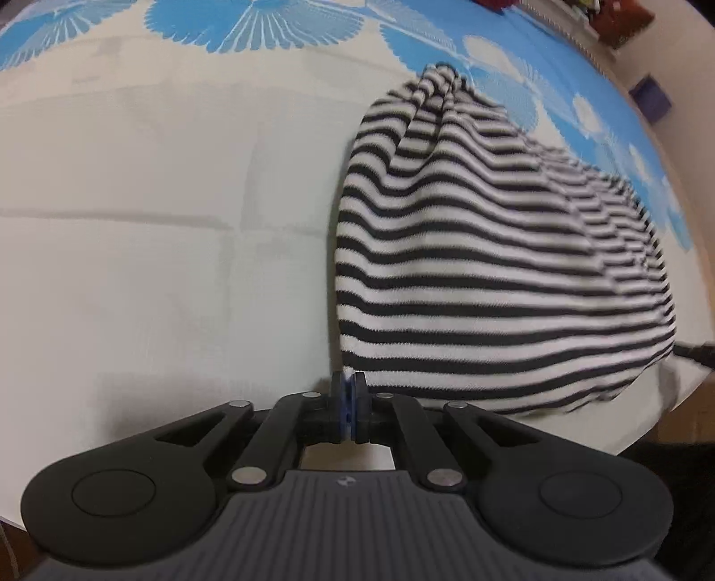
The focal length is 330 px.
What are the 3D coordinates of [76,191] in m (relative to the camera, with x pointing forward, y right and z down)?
(0.153, -0.178, -0.070)

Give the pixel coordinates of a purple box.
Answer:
[650, 92]

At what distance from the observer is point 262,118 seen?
0.21 m

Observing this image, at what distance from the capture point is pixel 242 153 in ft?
0.66

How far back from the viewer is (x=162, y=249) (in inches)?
6.59

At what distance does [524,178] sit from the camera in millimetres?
199

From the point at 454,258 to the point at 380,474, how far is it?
0.446 ft

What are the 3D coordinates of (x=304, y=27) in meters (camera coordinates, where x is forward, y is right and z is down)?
(0.266, -0.048, -0.292)

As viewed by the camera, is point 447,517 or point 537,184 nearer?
point 447,517

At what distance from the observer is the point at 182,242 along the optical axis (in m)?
0.17

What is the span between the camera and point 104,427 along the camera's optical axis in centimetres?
13.2

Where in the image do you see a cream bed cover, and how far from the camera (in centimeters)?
(157, 224), 17.0 centimeters

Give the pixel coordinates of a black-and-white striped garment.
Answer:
[492, 268]

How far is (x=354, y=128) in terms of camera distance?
0.24m

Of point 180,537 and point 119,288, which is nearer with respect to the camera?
point 180,537

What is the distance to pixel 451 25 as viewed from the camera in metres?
0.41

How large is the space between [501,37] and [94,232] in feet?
2.52

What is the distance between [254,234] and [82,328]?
4.62 inches

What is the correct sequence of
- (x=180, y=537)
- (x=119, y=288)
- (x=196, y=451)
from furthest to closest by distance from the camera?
1. (x=119, y=288)
2. (x=196, y=451)
3. (x=180, y=537)

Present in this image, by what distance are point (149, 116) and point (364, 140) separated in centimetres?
16.0
